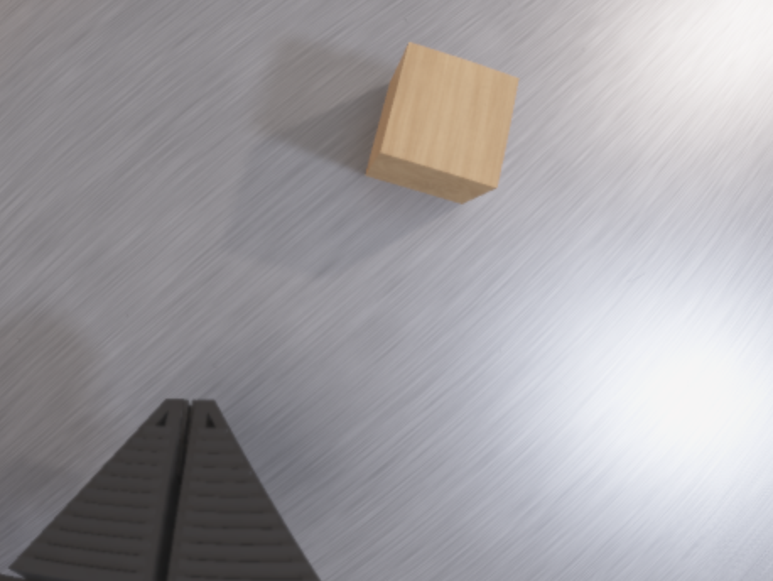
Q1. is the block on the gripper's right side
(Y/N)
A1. Y.

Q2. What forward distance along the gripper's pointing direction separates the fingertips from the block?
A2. Around 0.058 m to go.

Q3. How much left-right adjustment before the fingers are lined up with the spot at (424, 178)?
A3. Should be 0.060 m right.

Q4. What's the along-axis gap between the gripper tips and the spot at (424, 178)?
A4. Estimated 0.058 m.

